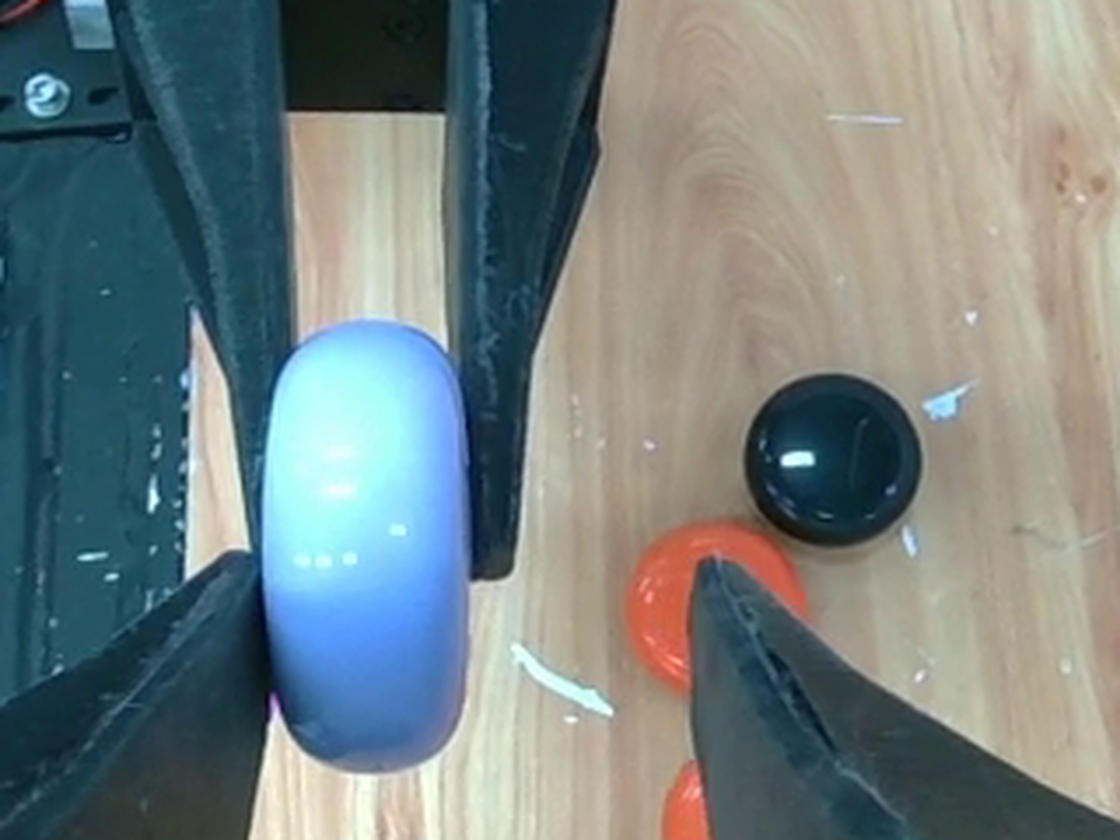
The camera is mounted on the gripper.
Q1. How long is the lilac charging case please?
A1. Roughly 4.7 cm.

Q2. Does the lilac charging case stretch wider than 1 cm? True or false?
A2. True.

